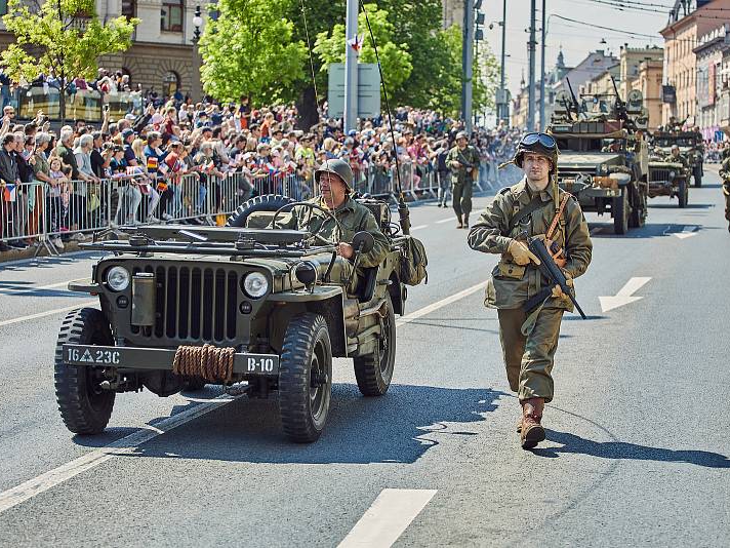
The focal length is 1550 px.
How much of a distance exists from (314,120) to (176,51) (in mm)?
16061

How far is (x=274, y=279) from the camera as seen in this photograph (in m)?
8.13

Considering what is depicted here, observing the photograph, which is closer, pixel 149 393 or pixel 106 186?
pixel 149 393

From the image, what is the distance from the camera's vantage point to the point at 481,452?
8.24 m

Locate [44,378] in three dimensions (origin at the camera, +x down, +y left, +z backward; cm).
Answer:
(72, 222, -1075)

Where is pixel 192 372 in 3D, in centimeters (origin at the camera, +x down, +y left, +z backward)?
(50, 89, -800)

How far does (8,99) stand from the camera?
3367 cm

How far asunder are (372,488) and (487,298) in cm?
175

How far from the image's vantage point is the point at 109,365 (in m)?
8.15

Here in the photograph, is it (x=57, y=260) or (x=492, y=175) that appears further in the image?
(x=492, y=175)

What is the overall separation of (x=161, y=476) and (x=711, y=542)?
8.71 ft

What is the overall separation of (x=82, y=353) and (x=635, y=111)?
25.6 m

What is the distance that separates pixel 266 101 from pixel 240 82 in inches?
226

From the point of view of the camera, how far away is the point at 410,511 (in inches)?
268

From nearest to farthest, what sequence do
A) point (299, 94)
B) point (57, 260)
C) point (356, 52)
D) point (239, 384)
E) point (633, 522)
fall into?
point (633, 522), point (239, 384), point (57, 260), point (356, 52), point (299, 94)

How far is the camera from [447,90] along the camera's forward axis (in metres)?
59.3

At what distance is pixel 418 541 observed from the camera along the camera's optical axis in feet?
20.7

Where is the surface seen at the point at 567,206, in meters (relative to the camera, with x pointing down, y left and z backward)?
(-0.38, -1.13, -8.65)

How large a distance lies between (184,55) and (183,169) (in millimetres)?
44249

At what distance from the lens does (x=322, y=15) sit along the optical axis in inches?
2074

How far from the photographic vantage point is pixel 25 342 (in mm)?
12778

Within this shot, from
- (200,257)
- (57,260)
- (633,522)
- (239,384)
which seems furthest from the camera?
(57,260)

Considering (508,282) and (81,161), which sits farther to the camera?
(81,161)
